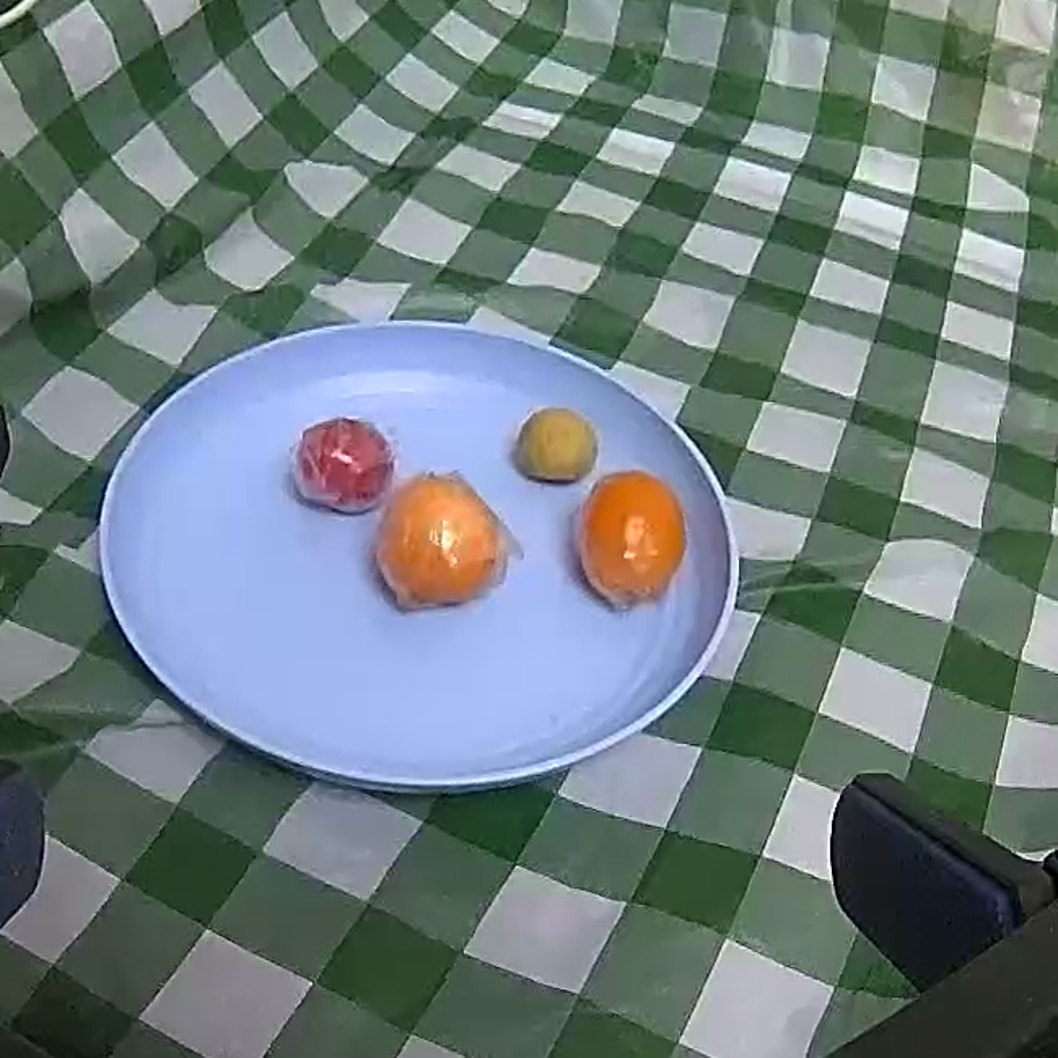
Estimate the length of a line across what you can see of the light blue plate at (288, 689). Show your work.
Physical size ≈ 19.9 cm
Edge pixels: (98, 555), (734, 555)
Size in pixels = 734 - 98 = 636 px
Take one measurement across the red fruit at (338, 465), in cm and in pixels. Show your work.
Physical size ≈ 3.3 cm
Edge pixels: (293, 465), (394, 465)
Size in pixels = 394 - 293 = 101 px
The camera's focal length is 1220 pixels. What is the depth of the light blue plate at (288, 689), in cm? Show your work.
Distance = focal length * physical size / size in pixels = 1220 * 19.9 / 636 = 38.2 cm
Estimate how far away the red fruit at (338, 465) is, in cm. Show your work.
Distance = focal length * physical size / size in pixels = 1220 * 3.3 / 101 = 39.9 cm
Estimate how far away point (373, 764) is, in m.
0.338
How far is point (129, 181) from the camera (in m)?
0.474
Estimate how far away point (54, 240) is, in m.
0.425
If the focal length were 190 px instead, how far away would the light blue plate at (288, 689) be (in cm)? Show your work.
Distance = focal length * physical size / size in pixels = 190 * 19.9 / 636 = 5.9 cm
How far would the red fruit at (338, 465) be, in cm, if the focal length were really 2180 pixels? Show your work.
Distance = focal length * physical size / size in pixels = 2180 * 3.3 / 101 = 71.2 cm
